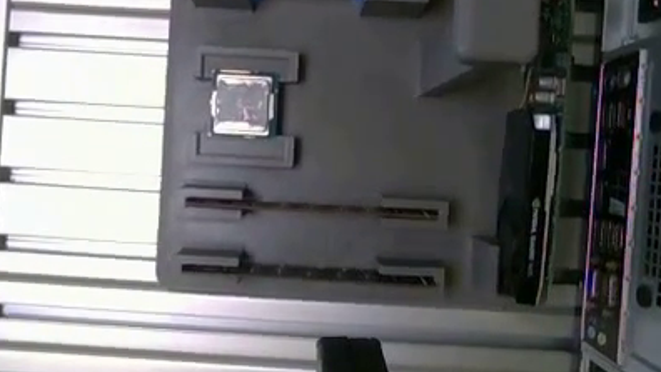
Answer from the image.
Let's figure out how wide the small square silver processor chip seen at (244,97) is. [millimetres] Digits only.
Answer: 35
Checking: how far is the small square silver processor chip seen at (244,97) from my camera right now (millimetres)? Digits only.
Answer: 361
